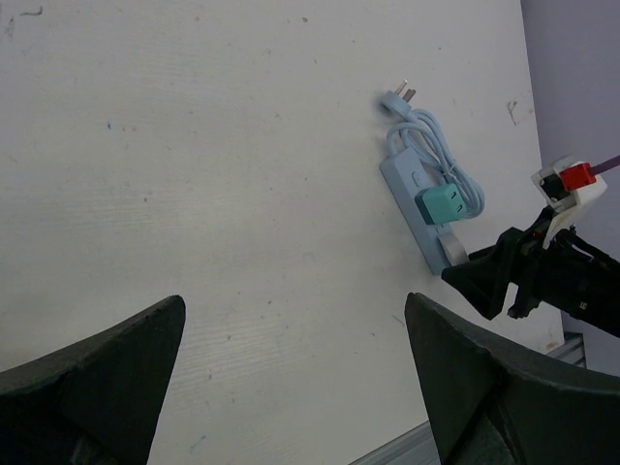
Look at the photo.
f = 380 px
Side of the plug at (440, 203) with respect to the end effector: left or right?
My answer: right.
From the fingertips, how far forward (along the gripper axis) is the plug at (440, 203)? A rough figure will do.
0.23 m along the approach axis.
